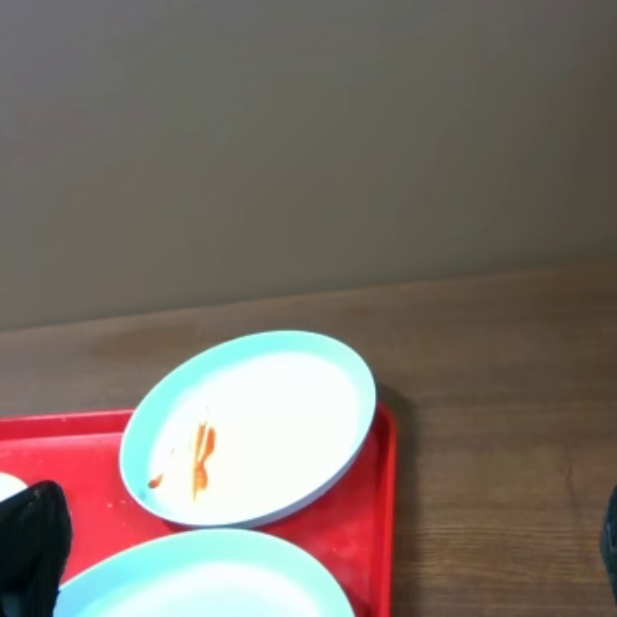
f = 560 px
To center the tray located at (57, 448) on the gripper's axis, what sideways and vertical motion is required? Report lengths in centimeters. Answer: It's 22.8 cm left and 22.0 cm down.
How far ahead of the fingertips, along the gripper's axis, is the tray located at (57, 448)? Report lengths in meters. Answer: Around 0.287 m forward.
